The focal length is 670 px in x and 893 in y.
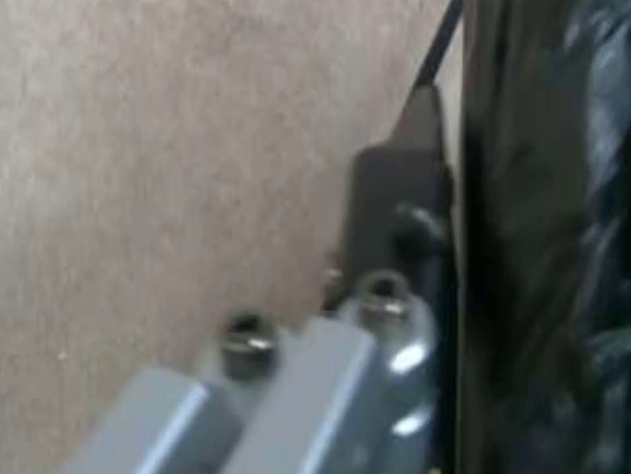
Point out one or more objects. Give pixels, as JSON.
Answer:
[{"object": "black liner", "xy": [548, 105]}]

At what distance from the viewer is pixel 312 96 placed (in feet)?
1.067

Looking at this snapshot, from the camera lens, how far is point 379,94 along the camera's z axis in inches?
13.13

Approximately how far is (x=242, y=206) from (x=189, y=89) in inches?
1.84

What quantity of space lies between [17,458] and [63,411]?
0.020 m

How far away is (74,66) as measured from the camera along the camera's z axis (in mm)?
306

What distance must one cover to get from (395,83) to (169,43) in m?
0.110

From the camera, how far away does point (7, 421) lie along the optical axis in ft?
0.937

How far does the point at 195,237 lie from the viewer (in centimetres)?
30.8

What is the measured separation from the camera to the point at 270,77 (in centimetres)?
32.2

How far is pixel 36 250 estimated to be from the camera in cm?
29.5

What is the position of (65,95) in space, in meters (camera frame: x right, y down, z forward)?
(-0.108, -0.047, 0.304)

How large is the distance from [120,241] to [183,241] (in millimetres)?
26

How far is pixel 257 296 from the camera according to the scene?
310 mm

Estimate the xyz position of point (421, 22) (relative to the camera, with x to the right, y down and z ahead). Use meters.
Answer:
(0.055, -0.084, 0.343)
